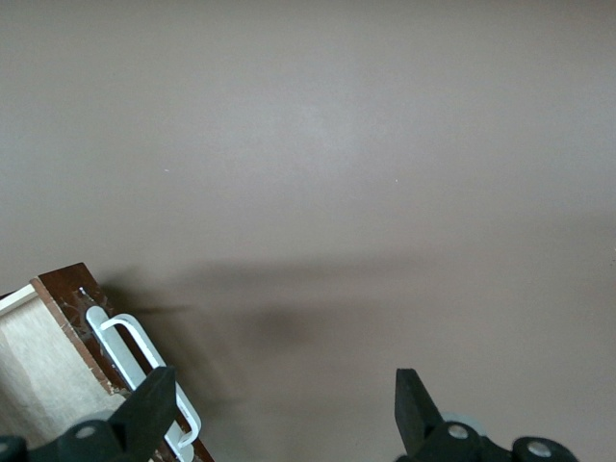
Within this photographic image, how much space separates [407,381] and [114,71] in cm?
55.9

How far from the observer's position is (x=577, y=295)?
568mm

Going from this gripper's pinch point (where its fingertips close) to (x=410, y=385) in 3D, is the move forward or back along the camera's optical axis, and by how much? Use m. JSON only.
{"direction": "back", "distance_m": 0.032}

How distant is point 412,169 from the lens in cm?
53.4

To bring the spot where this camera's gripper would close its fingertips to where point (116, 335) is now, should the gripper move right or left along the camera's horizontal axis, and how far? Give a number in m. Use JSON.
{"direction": "left", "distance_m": 0.208}

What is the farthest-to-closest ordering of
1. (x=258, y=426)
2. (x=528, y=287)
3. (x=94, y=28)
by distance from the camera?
1. (x=258, y=426)
2. (x=528, y=287)
3. (x=94, y=28)

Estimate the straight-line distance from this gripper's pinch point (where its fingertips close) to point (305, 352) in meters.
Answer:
0.436

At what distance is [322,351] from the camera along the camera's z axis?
58.0 centimetres

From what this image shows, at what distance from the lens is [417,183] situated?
0.537 meters

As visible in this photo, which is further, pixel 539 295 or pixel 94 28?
pixel 539 295

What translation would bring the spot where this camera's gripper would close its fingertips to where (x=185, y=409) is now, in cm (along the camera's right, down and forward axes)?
(-13.3, 14.8, 26.5)

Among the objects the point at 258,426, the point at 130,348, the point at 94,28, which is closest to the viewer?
the point at 130,348

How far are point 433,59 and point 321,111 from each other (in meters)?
0.168

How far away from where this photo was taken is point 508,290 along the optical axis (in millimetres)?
565

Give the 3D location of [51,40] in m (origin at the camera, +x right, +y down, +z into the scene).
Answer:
(-0.351, -0.265, 0.503)

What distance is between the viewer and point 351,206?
0.542m

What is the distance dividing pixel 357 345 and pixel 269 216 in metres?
0.241

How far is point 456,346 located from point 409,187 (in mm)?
261

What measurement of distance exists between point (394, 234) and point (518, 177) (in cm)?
19.6

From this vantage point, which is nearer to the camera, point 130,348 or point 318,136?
point 130,348

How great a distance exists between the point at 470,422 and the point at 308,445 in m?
0.263

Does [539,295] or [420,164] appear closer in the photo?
[420,164]

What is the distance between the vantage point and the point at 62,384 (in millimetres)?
440

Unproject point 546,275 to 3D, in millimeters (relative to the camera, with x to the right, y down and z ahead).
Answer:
(357, 60, 562)

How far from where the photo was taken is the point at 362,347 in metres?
0.579

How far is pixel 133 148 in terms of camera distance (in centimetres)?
52.7

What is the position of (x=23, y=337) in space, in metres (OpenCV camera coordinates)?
(-0.335, 0.118, 0.433)
